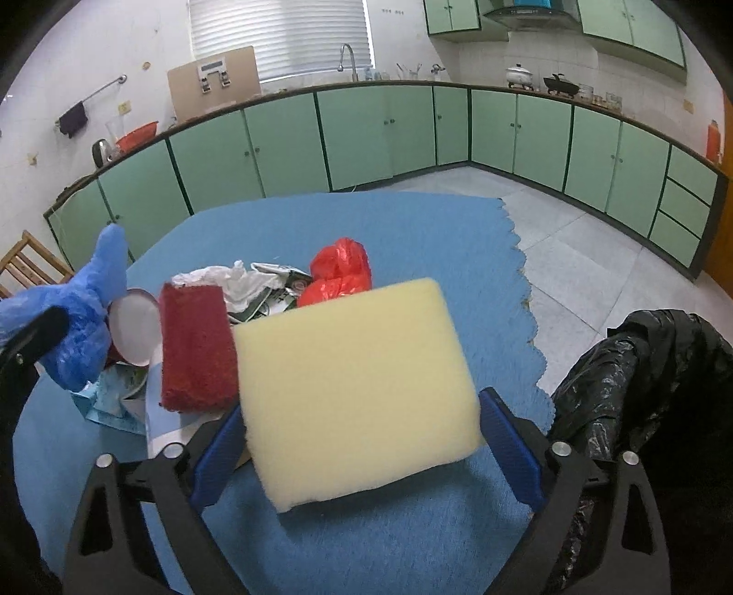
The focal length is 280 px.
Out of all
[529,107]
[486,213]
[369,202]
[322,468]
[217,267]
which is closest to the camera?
[322,468]

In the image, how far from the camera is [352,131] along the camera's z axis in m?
1.53

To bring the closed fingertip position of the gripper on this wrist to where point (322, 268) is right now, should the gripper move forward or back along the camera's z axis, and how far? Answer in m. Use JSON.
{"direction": "forward", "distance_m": 0.069}

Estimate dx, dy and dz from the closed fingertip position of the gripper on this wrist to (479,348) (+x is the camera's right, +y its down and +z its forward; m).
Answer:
(0.070, -0.013, 0.037)

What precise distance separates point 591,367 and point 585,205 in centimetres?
205.8

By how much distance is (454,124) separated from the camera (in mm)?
1871

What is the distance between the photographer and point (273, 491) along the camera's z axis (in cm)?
8.3

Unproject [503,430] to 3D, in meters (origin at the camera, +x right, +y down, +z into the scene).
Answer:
(0.046, 0.040, 0.080)

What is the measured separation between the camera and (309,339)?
0.10 metres

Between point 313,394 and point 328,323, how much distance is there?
0.089 feet

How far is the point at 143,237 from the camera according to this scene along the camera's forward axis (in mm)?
1179

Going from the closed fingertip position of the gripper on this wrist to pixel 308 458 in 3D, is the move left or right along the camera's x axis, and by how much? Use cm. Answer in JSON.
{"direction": "left", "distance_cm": 2.2}

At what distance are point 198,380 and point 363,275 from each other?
0.12m

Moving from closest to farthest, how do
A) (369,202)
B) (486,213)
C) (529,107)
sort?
(486,213) → (369,202) → (529,107)

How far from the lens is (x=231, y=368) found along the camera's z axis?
119 millimetres

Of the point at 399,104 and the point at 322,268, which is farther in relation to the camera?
the point at 399,104

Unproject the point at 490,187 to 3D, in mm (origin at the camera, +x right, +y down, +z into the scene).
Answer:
(897, -903, 1762)

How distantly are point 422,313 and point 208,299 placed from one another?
4.56 inches

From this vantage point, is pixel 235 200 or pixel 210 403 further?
pixel 235 200

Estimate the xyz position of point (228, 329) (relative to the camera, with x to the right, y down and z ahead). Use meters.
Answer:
(-0.072, 0.009, 0.134)

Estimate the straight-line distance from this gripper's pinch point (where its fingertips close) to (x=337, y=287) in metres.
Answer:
0.07

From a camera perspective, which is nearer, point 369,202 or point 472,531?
point 472,531

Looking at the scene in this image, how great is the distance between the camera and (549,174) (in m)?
1.58

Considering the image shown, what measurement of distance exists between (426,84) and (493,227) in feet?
6.72

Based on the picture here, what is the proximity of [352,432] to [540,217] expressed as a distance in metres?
1.76

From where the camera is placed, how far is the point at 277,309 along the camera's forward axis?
0.20 m

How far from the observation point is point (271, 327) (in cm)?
10.2
